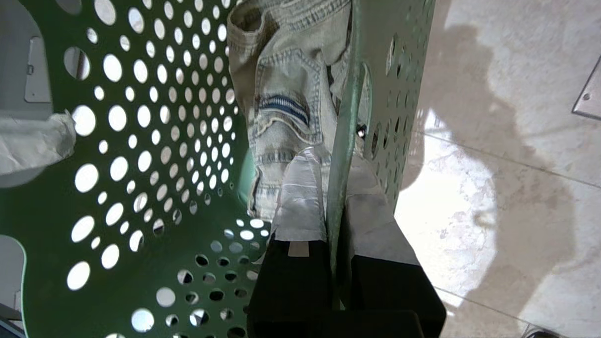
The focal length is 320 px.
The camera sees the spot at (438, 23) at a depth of 0.664 m.
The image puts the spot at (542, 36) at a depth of 0.621 m.
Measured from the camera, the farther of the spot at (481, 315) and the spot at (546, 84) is the spot at (481, 315).
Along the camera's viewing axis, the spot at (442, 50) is 0.676 m out.
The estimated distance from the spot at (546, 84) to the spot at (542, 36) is 0.094 m.
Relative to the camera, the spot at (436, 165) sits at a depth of 0.717 m.
